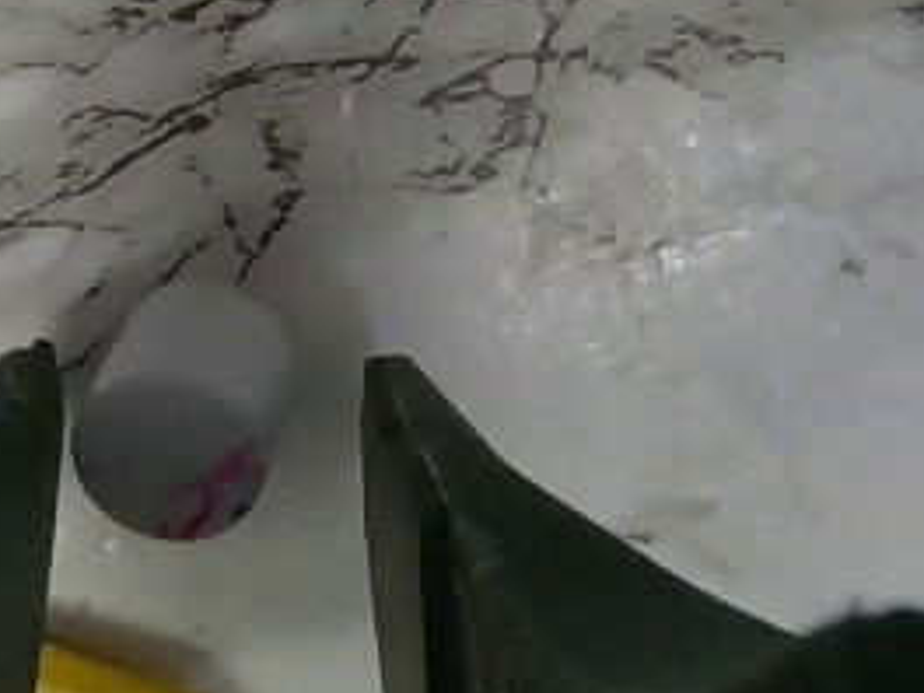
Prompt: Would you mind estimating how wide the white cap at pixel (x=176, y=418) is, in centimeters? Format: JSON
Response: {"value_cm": 2.0}

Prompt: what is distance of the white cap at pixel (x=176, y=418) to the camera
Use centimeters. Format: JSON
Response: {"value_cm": 13.7}

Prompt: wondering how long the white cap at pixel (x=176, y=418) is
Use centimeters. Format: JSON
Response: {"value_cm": 2.9}

